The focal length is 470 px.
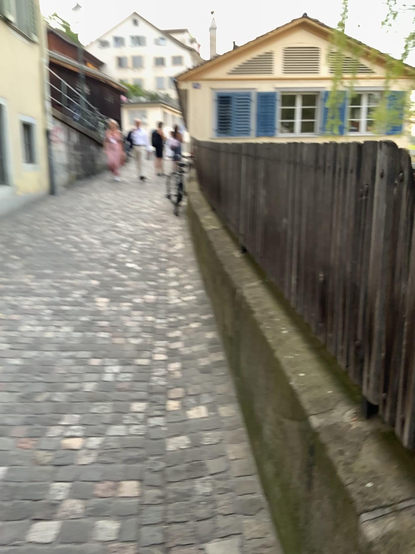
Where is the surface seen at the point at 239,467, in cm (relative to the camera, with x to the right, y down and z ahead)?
(13, 81, 197)

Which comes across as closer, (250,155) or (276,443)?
(276,443)

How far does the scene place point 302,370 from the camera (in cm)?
146

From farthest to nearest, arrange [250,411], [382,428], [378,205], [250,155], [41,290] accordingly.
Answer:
[41,290] → [250,155] → [250,411] → [382,428] → [378,205]

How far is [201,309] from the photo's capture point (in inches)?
147

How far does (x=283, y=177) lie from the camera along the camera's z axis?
1.75 m

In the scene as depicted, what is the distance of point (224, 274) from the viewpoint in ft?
9.27

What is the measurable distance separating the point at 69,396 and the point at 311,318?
1.62 m

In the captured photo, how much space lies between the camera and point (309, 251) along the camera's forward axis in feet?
4.79

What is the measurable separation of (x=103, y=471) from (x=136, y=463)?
0.14 meters

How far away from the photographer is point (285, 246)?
174cm

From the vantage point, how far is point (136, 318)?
11.8 feet

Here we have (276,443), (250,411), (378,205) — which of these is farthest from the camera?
(250,411)

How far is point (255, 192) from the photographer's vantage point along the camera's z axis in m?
2.31

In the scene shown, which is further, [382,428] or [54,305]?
[54,305]

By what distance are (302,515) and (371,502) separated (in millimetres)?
400

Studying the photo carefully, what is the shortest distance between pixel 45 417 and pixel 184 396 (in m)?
0.72

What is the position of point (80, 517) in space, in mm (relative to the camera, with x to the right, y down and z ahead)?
(-487, 916, 1764)

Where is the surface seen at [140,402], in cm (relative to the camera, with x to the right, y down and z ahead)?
(-36, 68, 250)

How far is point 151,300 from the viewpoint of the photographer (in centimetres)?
398

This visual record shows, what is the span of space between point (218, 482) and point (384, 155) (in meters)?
1.49

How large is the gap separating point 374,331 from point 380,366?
8 cm

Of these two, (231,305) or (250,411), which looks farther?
(231,305)
